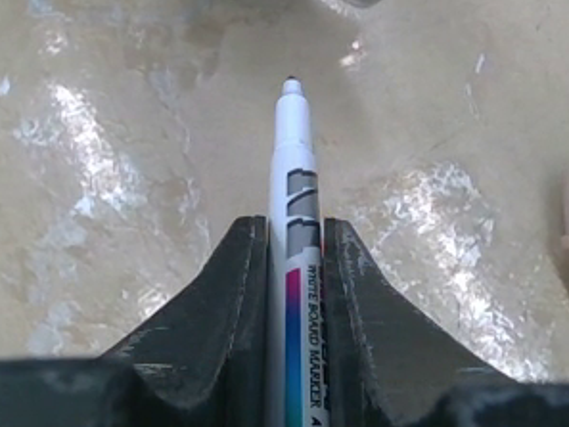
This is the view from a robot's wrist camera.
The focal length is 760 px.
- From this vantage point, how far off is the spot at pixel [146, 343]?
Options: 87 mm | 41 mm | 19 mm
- 87 mm
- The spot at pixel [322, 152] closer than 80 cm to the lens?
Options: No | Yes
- Yes
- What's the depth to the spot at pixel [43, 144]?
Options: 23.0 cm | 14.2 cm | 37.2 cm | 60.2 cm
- 37.2 cm
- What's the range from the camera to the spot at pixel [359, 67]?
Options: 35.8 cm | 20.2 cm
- 35.8 cm
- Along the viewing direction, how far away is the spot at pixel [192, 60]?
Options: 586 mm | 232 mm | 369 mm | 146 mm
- 369 mm
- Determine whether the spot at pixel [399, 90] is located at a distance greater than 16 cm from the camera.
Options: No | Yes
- Yes
